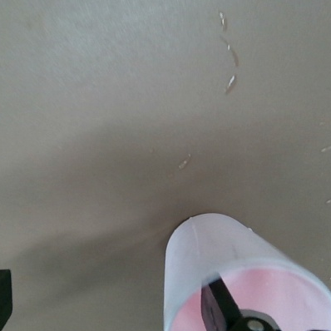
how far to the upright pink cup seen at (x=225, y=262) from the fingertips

5.9 centimeters.

